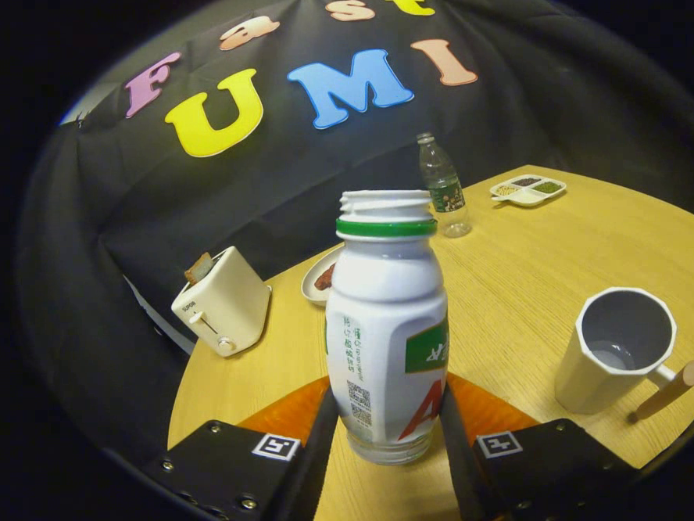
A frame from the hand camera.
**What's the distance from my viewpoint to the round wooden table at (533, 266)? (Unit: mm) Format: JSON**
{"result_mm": 293}

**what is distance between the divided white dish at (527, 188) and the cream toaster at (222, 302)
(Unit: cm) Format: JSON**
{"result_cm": 72.3}

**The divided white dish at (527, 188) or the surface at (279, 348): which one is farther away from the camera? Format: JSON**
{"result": "divided white dish at (527, 188)"}

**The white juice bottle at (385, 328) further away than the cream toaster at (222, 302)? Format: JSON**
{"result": false}

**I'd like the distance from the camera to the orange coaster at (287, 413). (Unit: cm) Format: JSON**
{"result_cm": 9.3}

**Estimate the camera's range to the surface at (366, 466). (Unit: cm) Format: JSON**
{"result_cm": 14.9}

